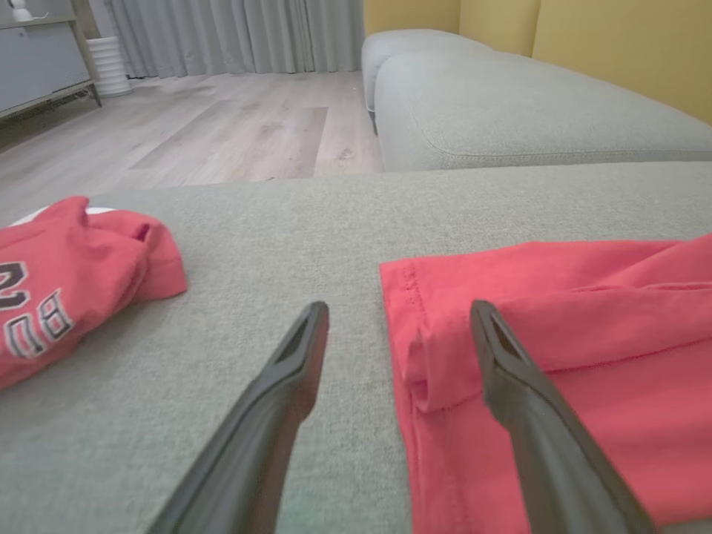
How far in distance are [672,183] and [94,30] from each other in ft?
11.157

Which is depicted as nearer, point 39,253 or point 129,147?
point 39,253

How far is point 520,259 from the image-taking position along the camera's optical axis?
0.579 feet

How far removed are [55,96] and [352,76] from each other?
6.319 ft

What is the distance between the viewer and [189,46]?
3.232 m

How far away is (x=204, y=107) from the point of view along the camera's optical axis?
230.1cm

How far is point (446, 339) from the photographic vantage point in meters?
0.115

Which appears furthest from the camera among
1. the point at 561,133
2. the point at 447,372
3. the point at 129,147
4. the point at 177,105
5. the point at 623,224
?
the point at 177,105

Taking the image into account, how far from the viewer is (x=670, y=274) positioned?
0.161 metres

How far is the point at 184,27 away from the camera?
316.0 cm

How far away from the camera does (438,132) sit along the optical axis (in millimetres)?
592

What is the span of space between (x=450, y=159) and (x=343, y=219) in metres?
0.336

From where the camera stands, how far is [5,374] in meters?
0.164

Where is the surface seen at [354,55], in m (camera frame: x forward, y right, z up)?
(3.230, 0.000, 1.836)

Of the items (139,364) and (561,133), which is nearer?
(139,364)

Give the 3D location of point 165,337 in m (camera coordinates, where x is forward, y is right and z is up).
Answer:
(0.190, -0.095, -0.035)

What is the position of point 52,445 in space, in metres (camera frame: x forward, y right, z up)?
(0.149, -0.120, -0.071)

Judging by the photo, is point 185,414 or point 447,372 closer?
point 447,372

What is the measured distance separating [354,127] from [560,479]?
1.933 m

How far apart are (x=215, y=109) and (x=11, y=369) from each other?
2407mm

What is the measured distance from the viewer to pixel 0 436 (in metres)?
0.155

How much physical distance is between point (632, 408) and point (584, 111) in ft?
2.032

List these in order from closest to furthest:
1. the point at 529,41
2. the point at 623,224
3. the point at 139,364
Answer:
the point at 139,364 < the point at 623,224 < the point at 529,41
